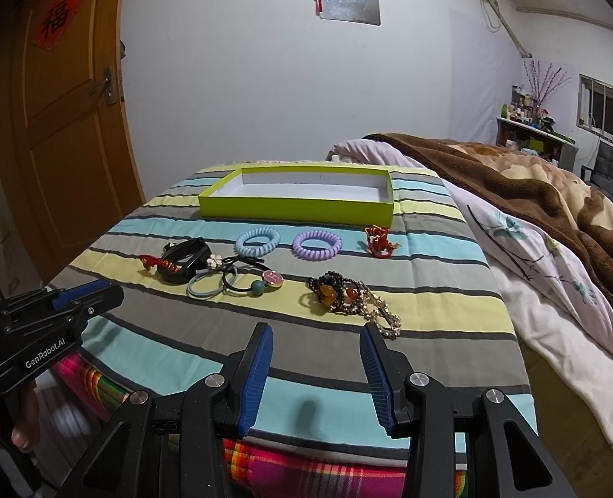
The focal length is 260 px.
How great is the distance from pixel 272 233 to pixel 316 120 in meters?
1.31

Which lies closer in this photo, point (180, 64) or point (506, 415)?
point (506, 415)

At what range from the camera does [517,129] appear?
5.396 feet

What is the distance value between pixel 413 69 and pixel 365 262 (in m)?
1.75

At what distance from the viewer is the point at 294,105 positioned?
1322mm

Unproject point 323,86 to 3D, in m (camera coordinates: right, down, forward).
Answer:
(0.092, -0.938, 1.300)

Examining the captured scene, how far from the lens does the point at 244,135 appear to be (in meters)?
1.34

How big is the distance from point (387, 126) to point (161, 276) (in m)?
1.67

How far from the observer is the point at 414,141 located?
30.26 inches

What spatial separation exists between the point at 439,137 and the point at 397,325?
196.1 cm

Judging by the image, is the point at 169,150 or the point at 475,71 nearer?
the point at 169,150

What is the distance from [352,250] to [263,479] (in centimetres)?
23.6

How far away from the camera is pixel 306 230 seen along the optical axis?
1.070ft

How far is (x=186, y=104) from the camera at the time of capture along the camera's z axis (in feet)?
3.77

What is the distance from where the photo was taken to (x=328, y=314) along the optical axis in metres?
0.21

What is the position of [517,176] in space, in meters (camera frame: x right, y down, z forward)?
(0.627, -0.231, 0.571)

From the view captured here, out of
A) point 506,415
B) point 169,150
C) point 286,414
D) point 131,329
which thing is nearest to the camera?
point 506,415

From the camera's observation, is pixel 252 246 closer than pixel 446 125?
Yes

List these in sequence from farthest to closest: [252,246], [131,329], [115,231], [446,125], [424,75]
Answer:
[446,125] > [424,75] > [115,231] > [252,246] > [131,329]

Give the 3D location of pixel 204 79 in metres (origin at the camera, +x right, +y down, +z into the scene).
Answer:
(-0.543, -0.907, 1.104)

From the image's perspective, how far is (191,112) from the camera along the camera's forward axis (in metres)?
1.18

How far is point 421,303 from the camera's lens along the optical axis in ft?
0.69

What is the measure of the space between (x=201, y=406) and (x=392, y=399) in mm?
57
